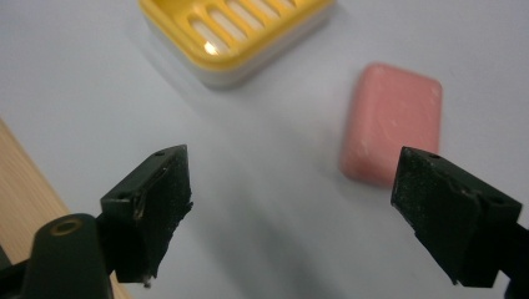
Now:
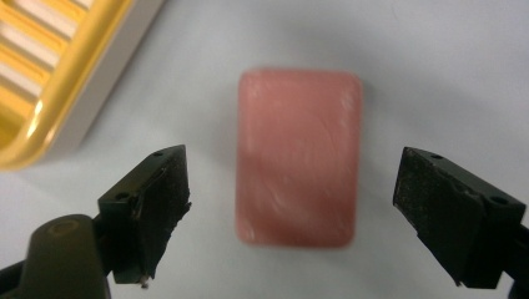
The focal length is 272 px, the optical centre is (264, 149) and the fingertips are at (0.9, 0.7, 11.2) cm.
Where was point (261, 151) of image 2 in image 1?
[378, 104]
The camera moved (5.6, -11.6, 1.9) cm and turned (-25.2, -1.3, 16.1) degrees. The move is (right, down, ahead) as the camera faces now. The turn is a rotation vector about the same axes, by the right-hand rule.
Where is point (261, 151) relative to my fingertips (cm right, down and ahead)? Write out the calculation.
Same point in image 1: (378, 104)
Lens distortion: small
With the camera's turn undone = (378, 104) rotated by (25.2, 1.3, -16.1) degrees = (372, -81)
Disparity in y = -81 - 151 = -232 px
Pixels from centre = -81 - 149 = -230 px
Depth = (focal length * move down - pixels from centre * move ahead) / disparity = (272 * (-11.6) - (-230) * 1.9) / (-232) = (-3155.2 - (-437)) / (-232) = -2718.2 / (-232) = 11.7 cm
Right of the camera = (x - centre x) * depth / focal length = (261 - 264) * 11.7 / 272 = -0.1 cm
Down from the camera = (y - centre y) * depth / focal length = (151 - 149) * 11.7 / 272 = 0.1 cm
Offset = (right, down, depth) - fingertips = (-0.1, 0.1, 11.7) - (0.9, 0.7, 11.2) = (-1.0, -0.6, 0.5) cm
Between the fingers? maybe
